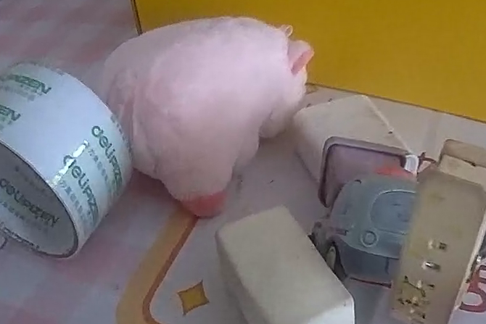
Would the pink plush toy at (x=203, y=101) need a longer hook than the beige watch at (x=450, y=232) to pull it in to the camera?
yes
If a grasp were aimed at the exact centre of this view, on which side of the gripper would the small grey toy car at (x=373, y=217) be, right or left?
right
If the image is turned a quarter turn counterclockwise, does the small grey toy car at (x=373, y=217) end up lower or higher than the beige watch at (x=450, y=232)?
lower
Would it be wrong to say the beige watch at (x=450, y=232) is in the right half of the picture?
no
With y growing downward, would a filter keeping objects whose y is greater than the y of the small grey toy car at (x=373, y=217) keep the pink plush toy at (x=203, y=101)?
no
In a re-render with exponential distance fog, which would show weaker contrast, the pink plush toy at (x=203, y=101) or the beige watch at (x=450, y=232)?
the pink plush toy
